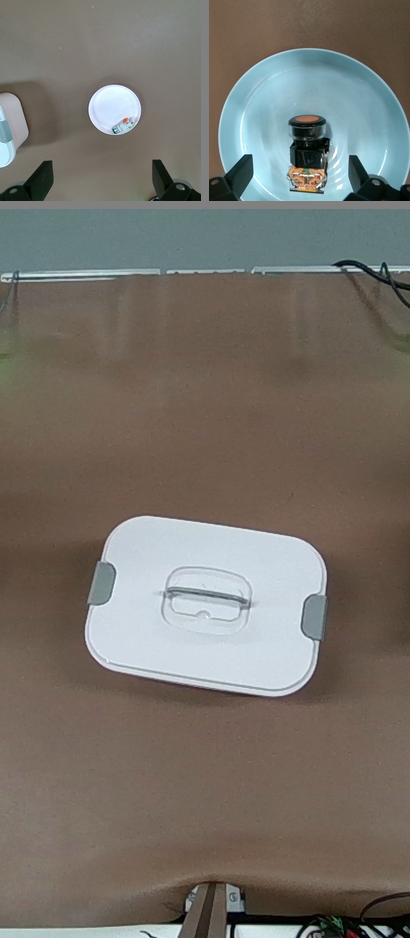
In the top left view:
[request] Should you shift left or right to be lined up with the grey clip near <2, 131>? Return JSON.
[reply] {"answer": "left"}
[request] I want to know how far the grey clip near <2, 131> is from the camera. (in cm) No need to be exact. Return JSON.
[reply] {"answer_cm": 49}
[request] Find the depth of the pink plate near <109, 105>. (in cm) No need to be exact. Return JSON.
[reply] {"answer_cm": 60}
